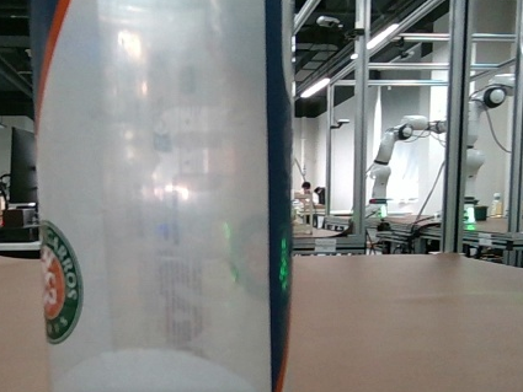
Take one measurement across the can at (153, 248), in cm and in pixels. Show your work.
Actual span ≈ 6.2 cm
Endpoints: (42, 248), (291, 248)
Apparent span = 291 - 42 = 249 px
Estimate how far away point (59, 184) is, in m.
0.113
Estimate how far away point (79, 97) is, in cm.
10.7
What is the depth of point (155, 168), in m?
0.106
